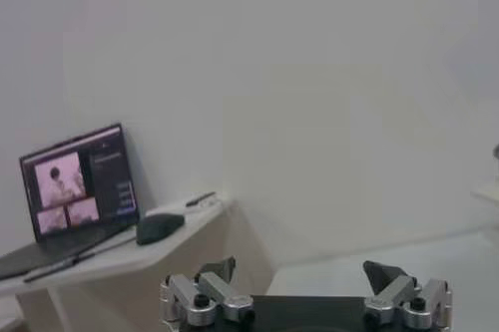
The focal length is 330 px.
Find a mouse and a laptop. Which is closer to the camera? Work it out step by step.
Mouse: at (159, 224), depth: about 58.1 cm
Laptop: at (77, 174), depth: about 88.2 cm
Depths: 58.1 < 88.2
Closer: mouse
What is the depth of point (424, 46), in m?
0.660
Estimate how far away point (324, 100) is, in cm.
72.5
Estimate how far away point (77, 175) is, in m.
0.882
